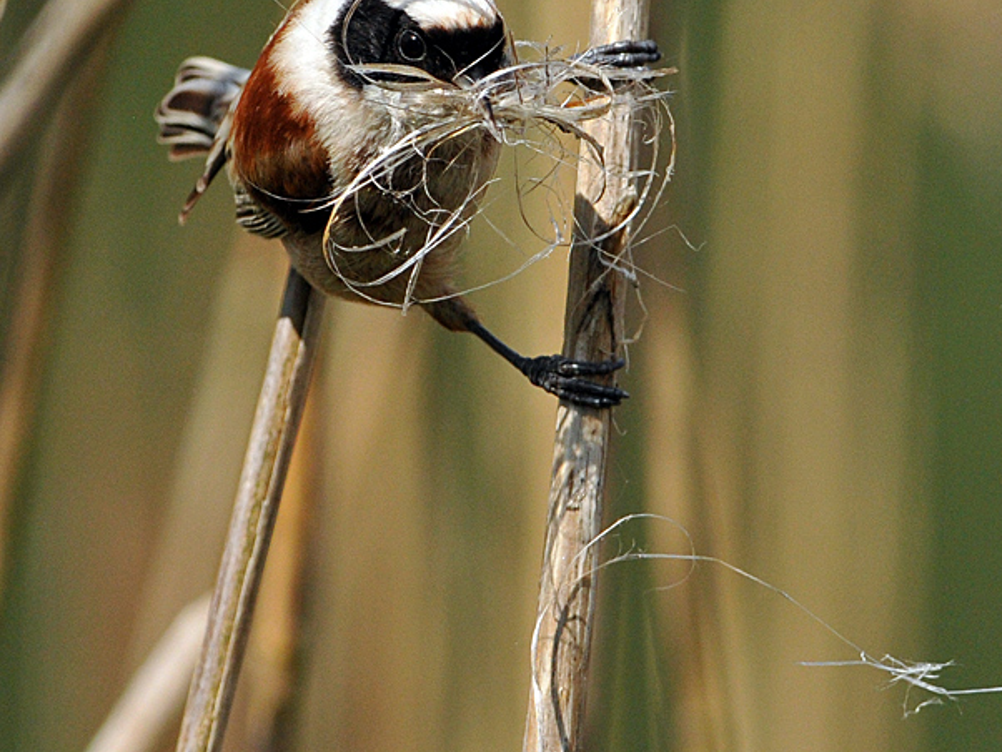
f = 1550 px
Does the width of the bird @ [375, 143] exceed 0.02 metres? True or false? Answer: true
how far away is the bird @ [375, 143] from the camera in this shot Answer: about 0.158 metres
